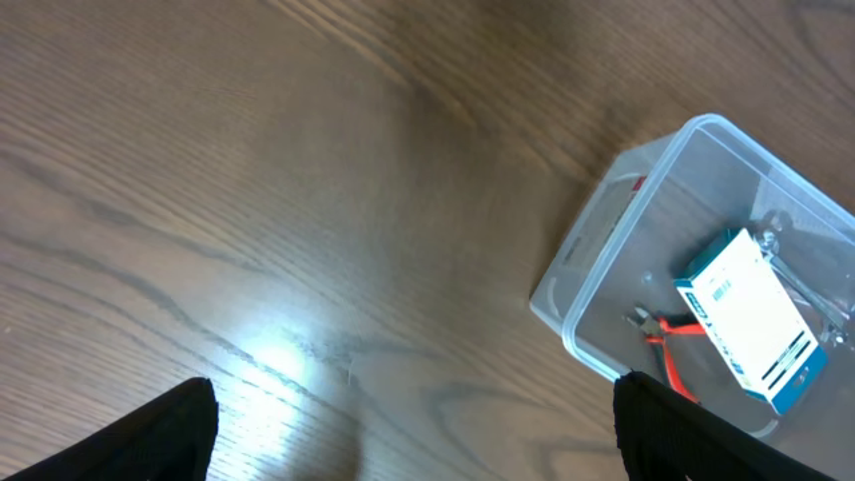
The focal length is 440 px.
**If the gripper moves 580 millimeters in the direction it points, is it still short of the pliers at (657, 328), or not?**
No.

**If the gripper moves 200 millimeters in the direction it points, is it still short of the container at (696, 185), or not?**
Yes.

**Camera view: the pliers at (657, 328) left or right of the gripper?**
Right.

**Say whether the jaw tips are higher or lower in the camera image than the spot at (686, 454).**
Higher.

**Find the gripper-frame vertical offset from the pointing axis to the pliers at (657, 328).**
Down: 169 millimeters.

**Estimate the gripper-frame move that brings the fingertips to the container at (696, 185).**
Right: 237 millimeters; down: 52 millimeters; forward: 296 millimeters.

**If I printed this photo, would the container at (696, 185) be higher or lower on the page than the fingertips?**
Higher.

